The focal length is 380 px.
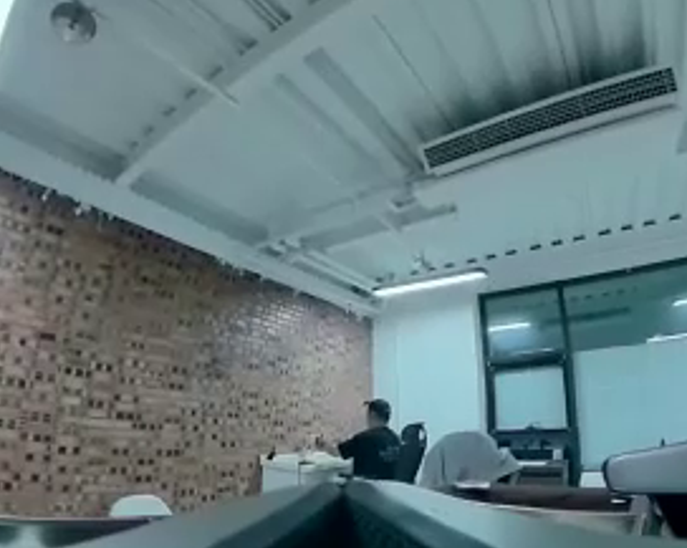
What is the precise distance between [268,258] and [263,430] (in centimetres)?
209.7

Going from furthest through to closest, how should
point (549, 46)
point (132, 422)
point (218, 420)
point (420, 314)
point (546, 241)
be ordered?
point (420, 314) → point (546, 241) → point (218, 420) → point (132, 422) → point (549, 46)

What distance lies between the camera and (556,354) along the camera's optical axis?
486.6 centimetres

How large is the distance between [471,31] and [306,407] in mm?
4566

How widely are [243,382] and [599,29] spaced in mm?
4525

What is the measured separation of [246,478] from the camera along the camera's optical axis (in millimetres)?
3937

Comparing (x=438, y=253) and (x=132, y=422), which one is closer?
(x=132, y=422)

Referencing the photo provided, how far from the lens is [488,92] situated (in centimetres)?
251.3

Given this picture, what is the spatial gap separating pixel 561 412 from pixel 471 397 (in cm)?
131.1

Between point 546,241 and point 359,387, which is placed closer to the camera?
point 546,241

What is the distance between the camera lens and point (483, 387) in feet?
17.075

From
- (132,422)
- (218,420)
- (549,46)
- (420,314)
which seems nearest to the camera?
(549,46)

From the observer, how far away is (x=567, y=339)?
4853 mm

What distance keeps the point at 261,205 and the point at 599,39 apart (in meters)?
3.360

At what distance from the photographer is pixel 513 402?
5.022 meters

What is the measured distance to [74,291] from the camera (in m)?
2.819

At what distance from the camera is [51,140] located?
286.1 cm

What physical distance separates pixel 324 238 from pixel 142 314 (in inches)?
85.87

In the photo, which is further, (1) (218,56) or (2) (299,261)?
(2) (299,261)

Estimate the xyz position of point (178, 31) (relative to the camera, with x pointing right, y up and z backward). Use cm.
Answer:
(-106.9, 157.6, -213.8)

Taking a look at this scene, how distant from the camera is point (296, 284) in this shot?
16.357 ft

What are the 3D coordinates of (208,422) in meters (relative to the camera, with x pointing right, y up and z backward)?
(-1.409, -1.541, -3.672)

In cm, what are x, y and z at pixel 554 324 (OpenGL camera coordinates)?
(302.3, -71.0, -500.4)
